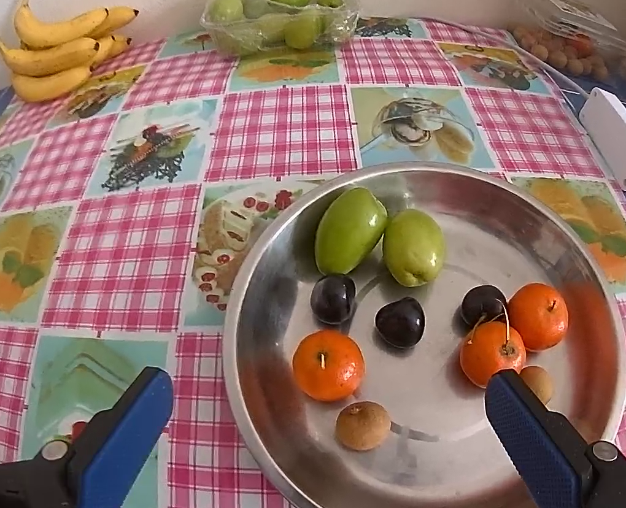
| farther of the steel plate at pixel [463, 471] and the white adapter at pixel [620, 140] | The white adapter |
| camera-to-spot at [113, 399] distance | 20.1 cm |
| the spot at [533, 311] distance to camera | 18.4 cm |
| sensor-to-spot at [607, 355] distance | 16.9 cm |
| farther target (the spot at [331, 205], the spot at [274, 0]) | The spot at [274, 0] |
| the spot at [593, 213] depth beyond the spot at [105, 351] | 3.7 cm |
